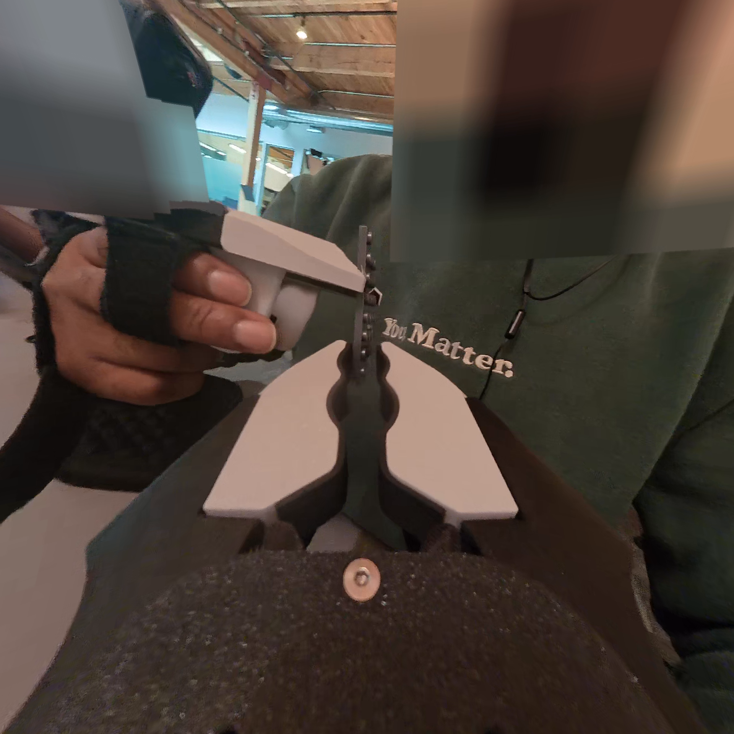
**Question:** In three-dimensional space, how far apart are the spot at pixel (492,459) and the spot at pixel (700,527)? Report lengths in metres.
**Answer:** It's about 0.23 metres.

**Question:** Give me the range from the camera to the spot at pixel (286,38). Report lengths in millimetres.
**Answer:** About 4308 millimetres.

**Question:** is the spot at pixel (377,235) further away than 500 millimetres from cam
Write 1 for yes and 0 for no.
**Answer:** 0

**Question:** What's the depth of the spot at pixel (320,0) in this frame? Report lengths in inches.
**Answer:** 130 inches.

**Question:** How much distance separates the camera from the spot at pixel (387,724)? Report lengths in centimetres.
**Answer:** Looks like 4 centimetres.

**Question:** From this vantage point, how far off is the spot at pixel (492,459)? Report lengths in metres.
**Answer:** Its depth is about 0.07 metres.

